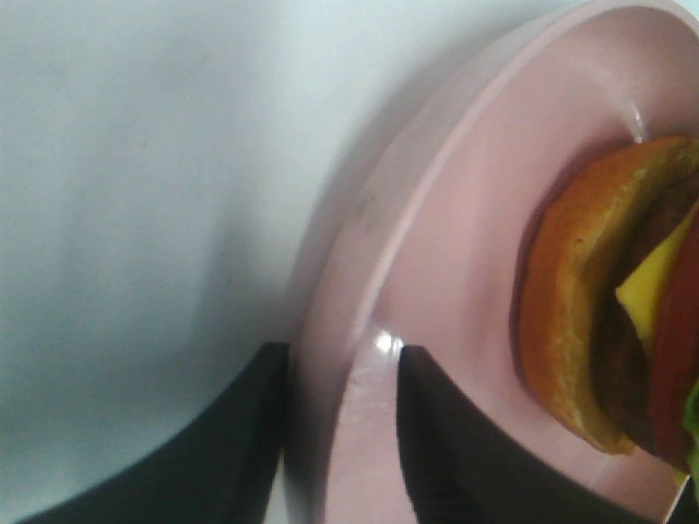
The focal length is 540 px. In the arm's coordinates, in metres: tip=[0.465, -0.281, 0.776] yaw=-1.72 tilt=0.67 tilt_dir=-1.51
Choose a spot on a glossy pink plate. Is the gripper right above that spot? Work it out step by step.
Glossy pink plate: at (437, 272)
Where the gripper would land: (319, 363)
Error right in the image: about 0.038 m
Error up in the image: about 0.017 m
Image right, in the arm's axes = (cos(yaw), sin(yaw)) = (cos(-1.72), sin(-1.72)) = (-0.149, -0.989)
Image up, in the arm's axes = (-sin(yaw), cos(yaw)) = (0.989, -0.149)
Move = error right * image right + error up * image up = 0.038 * (-0.149, -0.989) + 0.017 * (0.989, -0.149) = (0.011, -0.040) m
Goal = tip + move = (0.465, -0.281) + (0.011, -0.040) = (0.476, -0.321) m
Length of the move = sqrt(0.011^2 + (-0.040)^2) = 0.041 m
Lined up (within 0.02 m)? 0.041 >= 0.02, so no
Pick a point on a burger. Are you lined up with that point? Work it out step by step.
Burger: at (612, 307)
Where the gripper would land: (319, 363)
Error right in the image: about 0.080 m
Error up in the image: about 0.005 m
Image right, in the arm's axes = (cos(yaw), sin(yaw)) = (cos(-1.72), sin(-1.72)) = (-0.149, -0.989)
Image up, in the arm's axes = (-sin(yaw), cos(yaw)) = (0.989, -0.149)
Move = error right * image right + error up * image up = 0.080 * (-0.149, -0.989) + 0.005 * (0.989, -0.149) = (-0.007, -0.080) m
Goal = tip + move = (0.465, -0.281) + (-0.007, -0.080) = (0.458, -0.361) m
Length of the move = sqrt((-0.007)^2 + (-0.080)^2) = 0.080 m
Lined up (within 0.02 m)? 0.080 >= 0.02, so no
